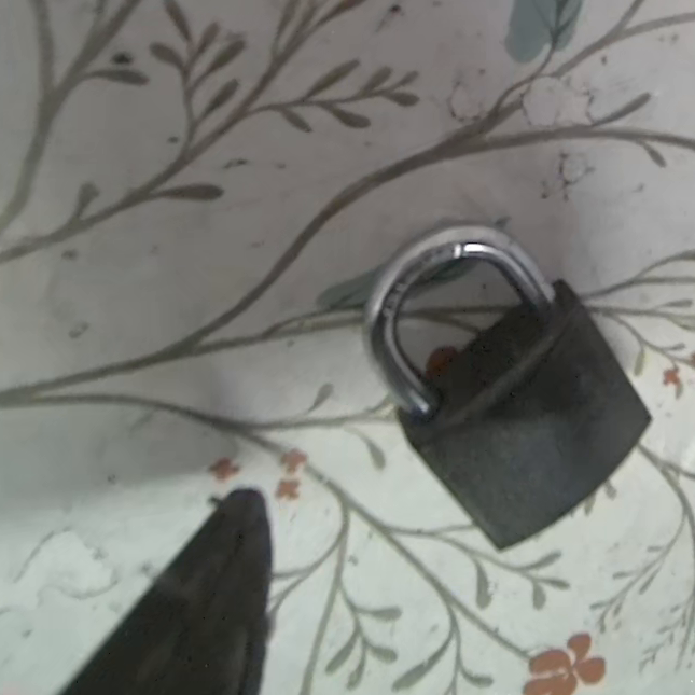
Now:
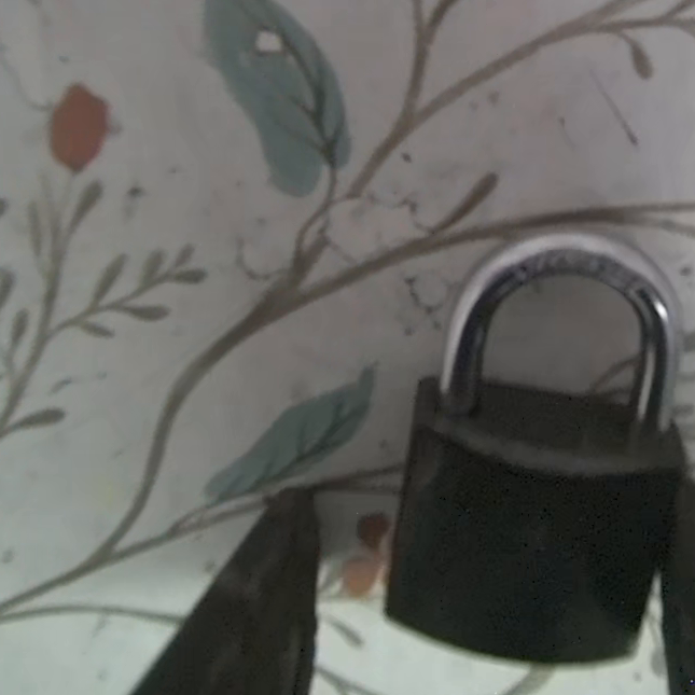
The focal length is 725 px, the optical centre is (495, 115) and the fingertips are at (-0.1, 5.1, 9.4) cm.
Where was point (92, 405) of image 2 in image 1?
[254, 191]
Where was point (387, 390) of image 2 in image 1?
[508, 241]
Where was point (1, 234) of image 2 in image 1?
[254, 1]
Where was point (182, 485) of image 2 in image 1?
[300, 289]
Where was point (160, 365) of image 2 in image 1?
[337, 170]
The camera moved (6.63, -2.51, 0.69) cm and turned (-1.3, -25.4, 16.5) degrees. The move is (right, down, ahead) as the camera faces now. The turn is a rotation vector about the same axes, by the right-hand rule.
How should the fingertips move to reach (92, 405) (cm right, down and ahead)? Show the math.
Same point in image 1: (254, 191)
Lens distortion: small
Without the rotation = (254, 191) rotated by (1.3, 25.4, -16.5) degrees = (608, 189)
Disparity in x = 608 - 92 = 516 px
Pixels from centre = 608 - 495 = 113 px
Depth = (focal length × move right - pixels from centre × move ahead) / disparity = (725 × 6.63 - 113 × 0.69) / 516 = (4806.75 - 77.97) / 516 = 4728.78 / 516 = 9.2 cm
Right of the camera ≈ -5.1 cm
Down from the camera ≈ 3.4 cm
From the fingertips = (right, down, depth) - fingertips = (-5.1, 3.4, 9.2) - (-0.1, 5.1, 9.4) = (-5.0, -1.7, -0.2) cm
Between the fingers? maybe
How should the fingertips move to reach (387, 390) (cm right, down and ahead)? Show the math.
Same point in image 1: (508, 241)
Lens distortion: small
Without the rotation = (508, 241) rotated by (1.3, 25.4, -16.5) degrees = (890, 179)
Disparity in x = 890 - 387 = 503 px
Pixels from centre = 890 - 495 = 395 px
Depth = (focal length × move right - pixels from centre × move ahead) / disparity = (725 × 6.63 - 395 × 0.69) / 503 = (4806.75 - 272.55) / 503 = 4534.2 / 503 = 9.0 cm
Right of the camera ≈ -1.3 cm
Down from the camera ≈ 3.2 cm
From the fingertips = (right, down, depth) - fingertips = (-1.3, 3.2, 9.0) - (-0.1, 5.1, 9.4) = (-1.2, -1.9, -0.4) cm
Between the fingers? no
